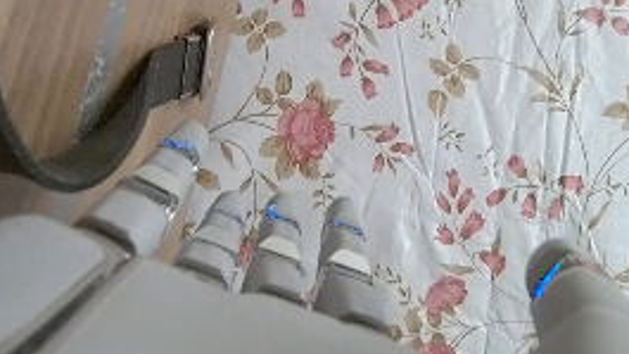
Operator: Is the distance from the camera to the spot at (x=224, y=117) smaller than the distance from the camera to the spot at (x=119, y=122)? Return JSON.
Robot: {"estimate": false}
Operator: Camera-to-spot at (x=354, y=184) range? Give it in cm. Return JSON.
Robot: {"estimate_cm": 51.4}
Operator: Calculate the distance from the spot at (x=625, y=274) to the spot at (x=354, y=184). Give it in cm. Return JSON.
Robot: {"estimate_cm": 27.8}
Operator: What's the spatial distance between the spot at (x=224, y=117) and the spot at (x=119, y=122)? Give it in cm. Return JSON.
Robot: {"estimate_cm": 28.7}
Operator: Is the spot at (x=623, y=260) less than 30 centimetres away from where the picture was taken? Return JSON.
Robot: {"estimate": false}
